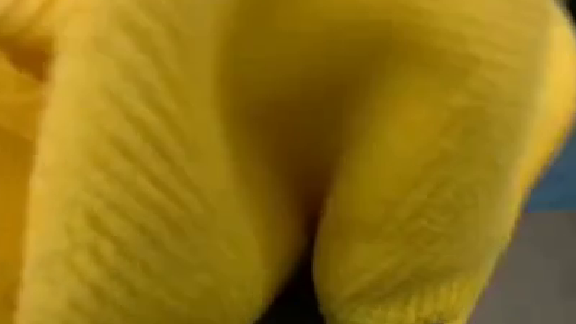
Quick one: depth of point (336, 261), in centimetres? roughly 7.2cm
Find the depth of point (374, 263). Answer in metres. roughly 0.069m
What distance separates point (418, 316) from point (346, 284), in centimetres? roughly 1.2cm
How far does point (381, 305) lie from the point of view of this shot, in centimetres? roughly 6.9cm
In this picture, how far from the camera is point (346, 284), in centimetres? roughly 7.0cm
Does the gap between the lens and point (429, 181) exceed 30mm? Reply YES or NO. YES
